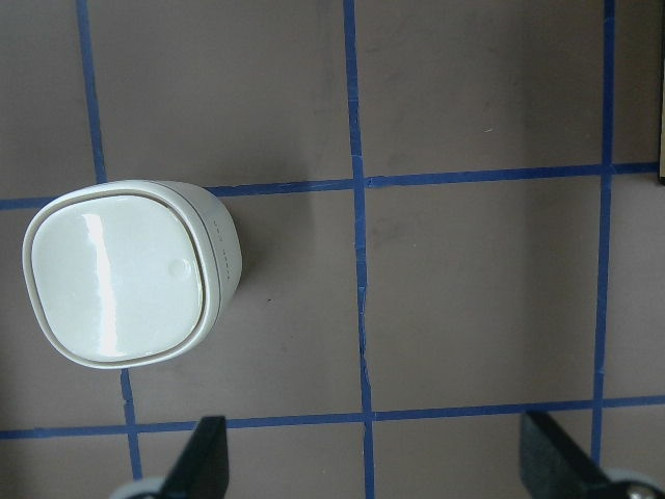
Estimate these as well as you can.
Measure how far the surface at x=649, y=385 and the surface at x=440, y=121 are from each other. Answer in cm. 34.7
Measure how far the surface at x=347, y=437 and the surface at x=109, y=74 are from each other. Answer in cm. 42.2
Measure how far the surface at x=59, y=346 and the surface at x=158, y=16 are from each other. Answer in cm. 29.5
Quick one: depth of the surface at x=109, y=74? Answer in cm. 43.7
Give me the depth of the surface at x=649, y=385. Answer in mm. 492
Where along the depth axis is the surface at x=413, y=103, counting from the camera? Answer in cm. 44.5
